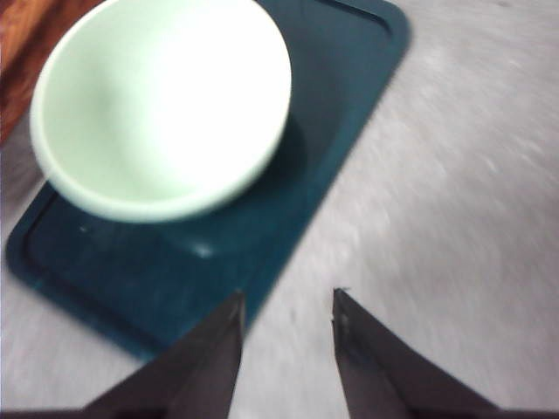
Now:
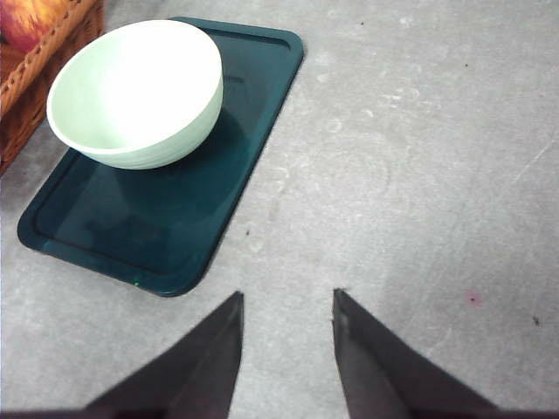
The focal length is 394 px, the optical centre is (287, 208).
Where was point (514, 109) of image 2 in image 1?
out of view
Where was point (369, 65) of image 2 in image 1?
[501, 81]
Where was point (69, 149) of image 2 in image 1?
hidden
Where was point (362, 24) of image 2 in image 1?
[502, 4]
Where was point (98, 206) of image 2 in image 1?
[105, 236]
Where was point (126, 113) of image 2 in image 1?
[150, 108]
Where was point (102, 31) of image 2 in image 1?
out of view
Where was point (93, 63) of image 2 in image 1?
[107, 36]
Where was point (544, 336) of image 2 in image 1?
out of view
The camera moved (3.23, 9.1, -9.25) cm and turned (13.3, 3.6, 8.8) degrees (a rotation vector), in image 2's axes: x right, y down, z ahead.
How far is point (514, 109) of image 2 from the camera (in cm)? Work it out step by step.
Same point in image 1: out of view, so can't triangulate
Depth by eye ≈ 31.5 cm
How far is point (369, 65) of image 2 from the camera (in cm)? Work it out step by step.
Same point in image 1: (501, 81)
Lens distortion: small
Corrected for the turn = (501, 81) rotated by (-13.3, -3.6, -8.8) degrees = (447, 152)
Shift in y = 152 - 65 = 87 px
Pixels from centre = 152 - 208 = -56 px
Depth = (focal length · move down - pixels from centre · move ahead) / shift = (394 · 9.1 - (-56) · (-9.25)) / 87 = (3585.4 - 518) / 87 = 3067.4 / 87 = 35.3 cm
